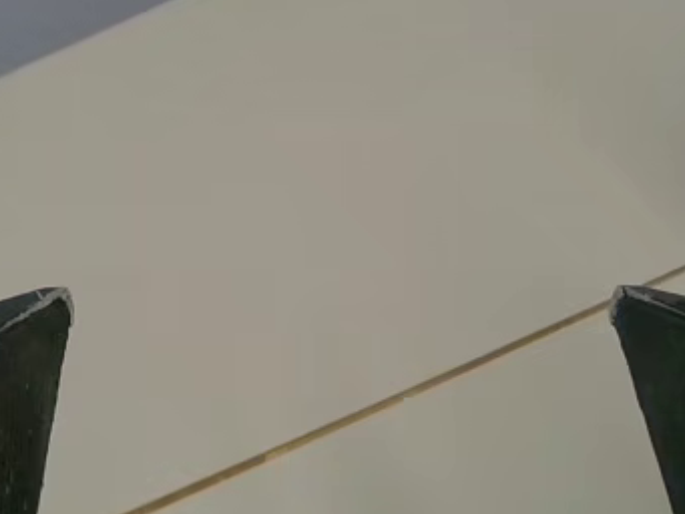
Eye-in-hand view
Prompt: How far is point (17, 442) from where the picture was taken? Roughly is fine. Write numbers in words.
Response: Eight centimetres.

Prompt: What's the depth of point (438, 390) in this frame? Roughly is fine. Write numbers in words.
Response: Thirty centimetres.

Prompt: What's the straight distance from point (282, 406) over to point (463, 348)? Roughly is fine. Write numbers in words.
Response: Seven centimetres.

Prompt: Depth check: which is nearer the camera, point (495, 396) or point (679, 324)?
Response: Point (679, 324).

